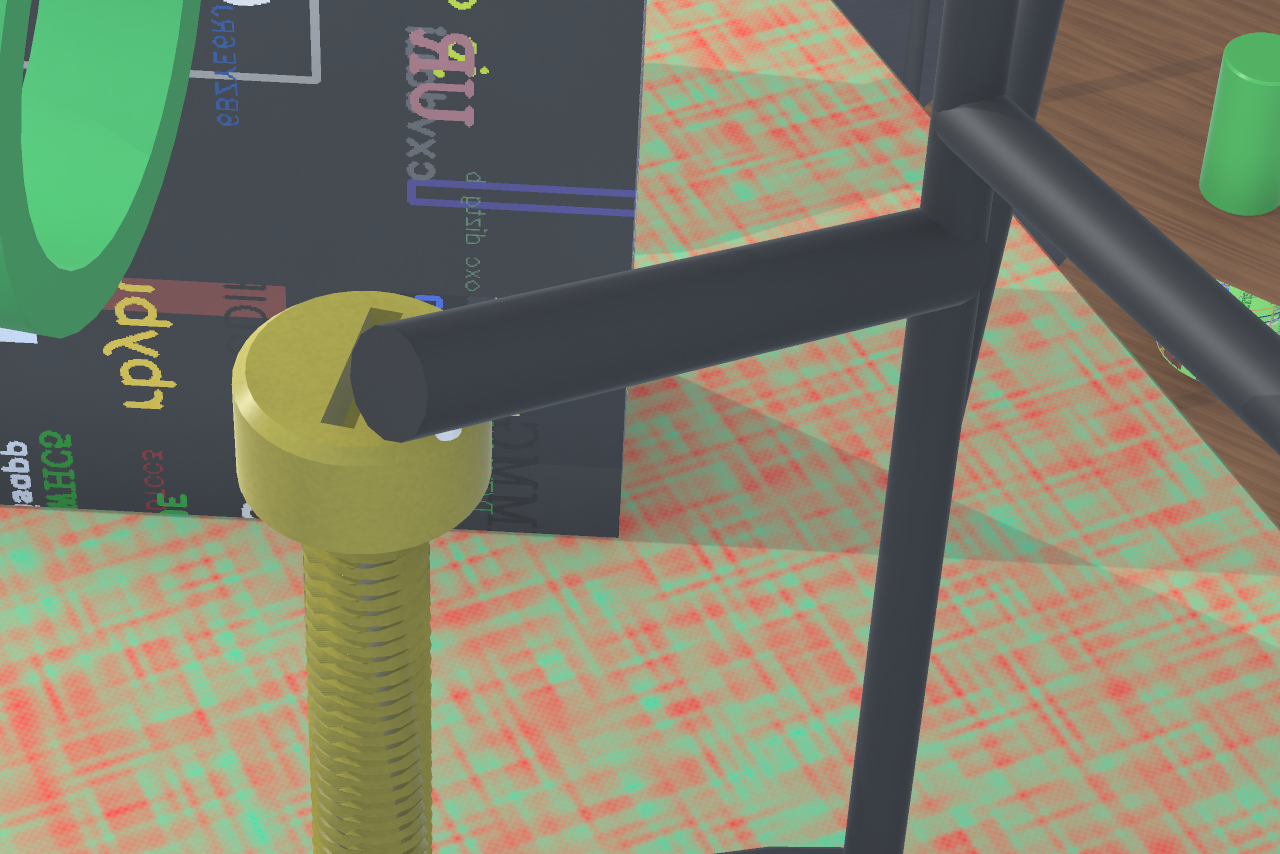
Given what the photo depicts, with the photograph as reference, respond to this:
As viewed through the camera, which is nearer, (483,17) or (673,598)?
(483,17)

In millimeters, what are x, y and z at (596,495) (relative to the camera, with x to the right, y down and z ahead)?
(-9, 14, 717)

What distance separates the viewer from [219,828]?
26.20 inches

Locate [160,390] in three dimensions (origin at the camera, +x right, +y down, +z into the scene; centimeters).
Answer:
(-9.6, -0.7, 70.2)

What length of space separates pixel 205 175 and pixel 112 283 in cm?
10.6

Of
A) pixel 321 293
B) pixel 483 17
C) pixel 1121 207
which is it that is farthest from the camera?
pixel 321 293

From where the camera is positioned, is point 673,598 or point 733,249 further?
point 673,598

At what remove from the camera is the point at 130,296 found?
68.6 cm

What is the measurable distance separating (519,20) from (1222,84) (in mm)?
1086

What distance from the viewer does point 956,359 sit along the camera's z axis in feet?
1.519

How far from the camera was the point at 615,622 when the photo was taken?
709 millimetres

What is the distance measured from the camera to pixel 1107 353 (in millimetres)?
775

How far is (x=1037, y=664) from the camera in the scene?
2.312 ft

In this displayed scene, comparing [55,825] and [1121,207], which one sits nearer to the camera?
[1121,207]

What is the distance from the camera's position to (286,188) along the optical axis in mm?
666

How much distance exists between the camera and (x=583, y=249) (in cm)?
67.3

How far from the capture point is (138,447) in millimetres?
713

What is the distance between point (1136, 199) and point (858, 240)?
4.274 ft

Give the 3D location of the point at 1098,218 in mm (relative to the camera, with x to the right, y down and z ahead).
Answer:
(53, -24, 407)

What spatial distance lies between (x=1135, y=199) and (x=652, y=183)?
0.940 meters

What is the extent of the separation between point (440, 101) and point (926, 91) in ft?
5.151

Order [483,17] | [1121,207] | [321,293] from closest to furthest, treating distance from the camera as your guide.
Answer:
1. [1121,207]
2. [483,17]
3. [321,293]
